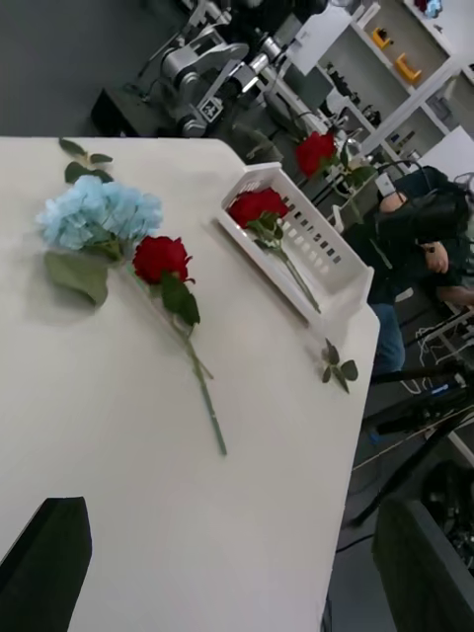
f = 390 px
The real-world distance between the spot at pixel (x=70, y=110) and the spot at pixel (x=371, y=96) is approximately 437 centimeters.
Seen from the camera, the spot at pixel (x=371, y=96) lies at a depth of 510 centimeters.
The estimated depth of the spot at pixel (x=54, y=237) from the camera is 48 centimeters.
